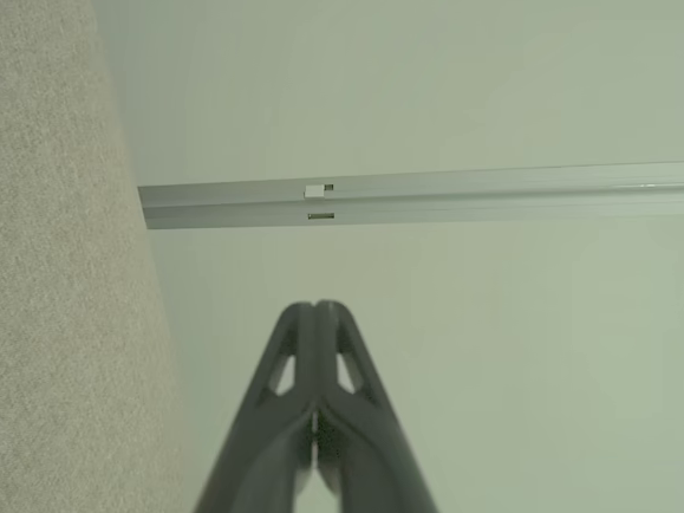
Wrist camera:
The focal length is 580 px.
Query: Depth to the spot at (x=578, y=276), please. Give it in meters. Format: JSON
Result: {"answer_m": 0.755}
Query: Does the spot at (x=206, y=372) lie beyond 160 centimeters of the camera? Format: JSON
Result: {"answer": false}
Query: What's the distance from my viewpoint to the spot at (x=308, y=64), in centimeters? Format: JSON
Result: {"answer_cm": 62.9}
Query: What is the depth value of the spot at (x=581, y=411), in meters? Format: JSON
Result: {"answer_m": 0.857}
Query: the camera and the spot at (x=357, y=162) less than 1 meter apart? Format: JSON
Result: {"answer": true}
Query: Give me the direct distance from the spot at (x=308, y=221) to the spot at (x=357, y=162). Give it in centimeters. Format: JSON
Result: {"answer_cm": 9.5}
